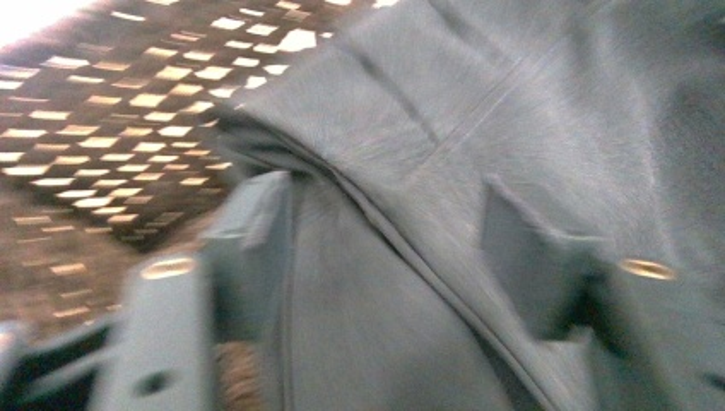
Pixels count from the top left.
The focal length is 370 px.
What's the camera's distance to the spot at <559, 305>? Roughly is fine. Reply in plain English.
The depth is 78 millimeters.

Less than 200 millimeters between the lens and the spot at <165, 76>? (Y/N)
Y

Looking from the camera, how much further away is the spot at <106, 194> than the spot at <585, 256>? Roughly is fine. Reply in plain English.
98 millimeters.

Calculate the distance from the spot at <175, 31> to the spot at <534, 201>. Roughly is fine. Reply in plain English.
Best guess: 136 millimeters.

The spot at <175, 31> is less than 80 millimeters from camera, true? (Y/N)
N

